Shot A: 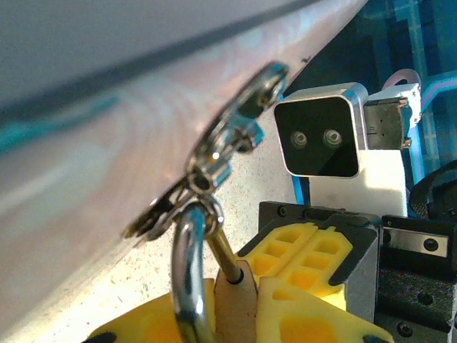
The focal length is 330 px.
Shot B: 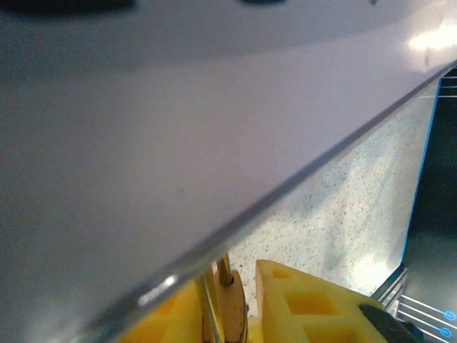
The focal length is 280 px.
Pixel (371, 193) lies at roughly 32.9 centimeters from the camera.
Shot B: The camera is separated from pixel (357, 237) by 32.2 centimeters.
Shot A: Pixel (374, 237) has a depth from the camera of 13.3 centimeters.
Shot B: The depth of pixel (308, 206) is 21.9 centimeters.
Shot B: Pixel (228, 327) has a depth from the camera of 8.1 centimeters.
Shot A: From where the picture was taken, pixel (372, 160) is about 16.1 centimeters away.
